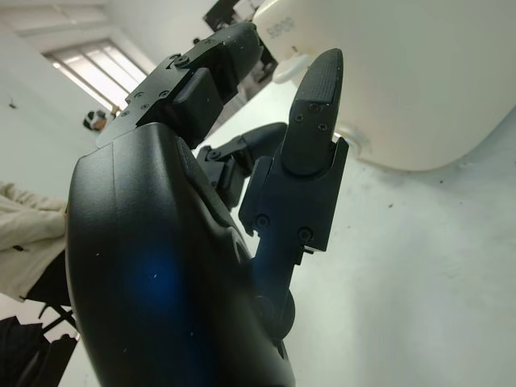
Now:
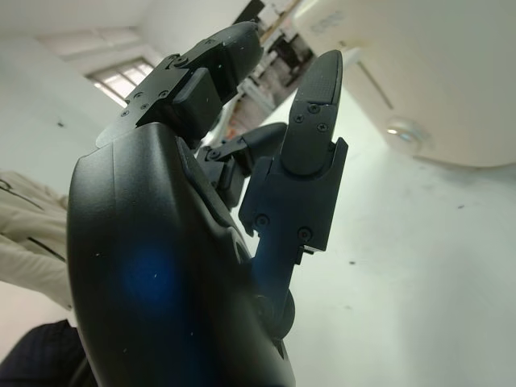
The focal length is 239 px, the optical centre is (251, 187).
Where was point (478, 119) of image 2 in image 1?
[407, 128]
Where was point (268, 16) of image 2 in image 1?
[243, 9]
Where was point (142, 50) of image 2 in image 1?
[109, 31]
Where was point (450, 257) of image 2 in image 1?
[380, 250]
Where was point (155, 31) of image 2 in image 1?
[124, 13]
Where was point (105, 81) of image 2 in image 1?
[65, 61]
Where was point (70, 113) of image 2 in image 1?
[24, 93]
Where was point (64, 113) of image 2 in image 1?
[17, 93]
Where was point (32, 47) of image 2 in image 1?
out of view
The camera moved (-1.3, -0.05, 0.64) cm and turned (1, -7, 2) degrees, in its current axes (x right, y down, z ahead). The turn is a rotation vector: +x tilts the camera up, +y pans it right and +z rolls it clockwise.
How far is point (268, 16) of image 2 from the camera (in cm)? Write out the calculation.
Same point in image 1: (243, 9)
Lens distortion: small
Without the rotation = (243, 9) rotated by (-1, 7, -2) degrees = (266, 15)
Parallax in x = 266 - 268 = -2 px, too small to triangulate
Depth by eye: about 304.4 cm
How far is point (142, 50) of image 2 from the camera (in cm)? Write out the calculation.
Same point in image 1: (109, 31)
Lens distortion: small
Without the rotation = (109, 31) rotated by (-1, 7, -2) degrees = (142, 50)
Parallax in x = 142 - 142 = 0 px, too small to triangulate
Depth by eye: about 430.1 cm
